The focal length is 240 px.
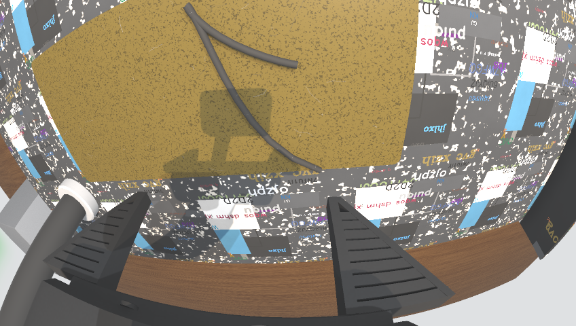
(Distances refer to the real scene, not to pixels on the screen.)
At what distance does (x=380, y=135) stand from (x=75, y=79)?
35.1 centimetres

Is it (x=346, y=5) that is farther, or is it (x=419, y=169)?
(x=419, y=169)

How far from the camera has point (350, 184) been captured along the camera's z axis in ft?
0.904

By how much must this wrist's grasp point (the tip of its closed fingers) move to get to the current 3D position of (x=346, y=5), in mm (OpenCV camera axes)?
(69, -140, 64)

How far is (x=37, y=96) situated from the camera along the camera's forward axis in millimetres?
194

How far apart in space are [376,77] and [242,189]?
19.6cm

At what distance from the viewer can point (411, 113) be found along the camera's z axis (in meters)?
0.215

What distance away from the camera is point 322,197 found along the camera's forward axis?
0.290 meters

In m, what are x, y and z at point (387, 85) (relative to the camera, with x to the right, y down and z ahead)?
(0.091, -0.070, 0.197)

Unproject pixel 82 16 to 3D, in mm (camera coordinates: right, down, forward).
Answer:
(-211, -150, 146)

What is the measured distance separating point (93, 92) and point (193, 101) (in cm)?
13.3

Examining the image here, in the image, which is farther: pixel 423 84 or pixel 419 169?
pixel 419 169

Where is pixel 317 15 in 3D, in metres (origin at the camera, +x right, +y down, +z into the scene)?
(0.023, -0.116, 0.163)

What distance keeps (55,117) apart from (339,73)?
14.55 inches

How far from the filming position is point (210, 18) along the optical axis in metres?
0.164

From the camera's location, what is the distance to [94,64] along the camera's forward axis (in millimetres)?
180

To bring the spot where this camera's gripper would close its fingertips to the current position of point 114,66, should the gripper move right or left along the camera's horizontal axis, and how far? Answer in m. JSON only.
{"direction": "left", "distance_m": 0.154}

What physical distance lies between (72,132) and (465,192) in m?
0.570

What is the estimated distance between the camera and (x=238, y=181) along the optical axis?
0.277 m

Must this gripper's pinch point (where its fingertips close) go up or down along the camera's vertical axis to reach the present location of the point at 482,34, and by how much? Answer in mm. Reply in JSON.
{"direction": "up", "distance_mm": 141}

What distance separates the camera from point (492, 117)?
207mm

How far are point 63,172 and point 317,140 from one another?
0.423m

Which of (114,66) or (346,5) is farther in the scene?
(114,66)

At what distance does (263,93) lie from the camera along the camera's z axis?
20.7 centimetres

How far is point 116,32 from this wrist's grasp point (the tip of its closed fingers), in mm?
211
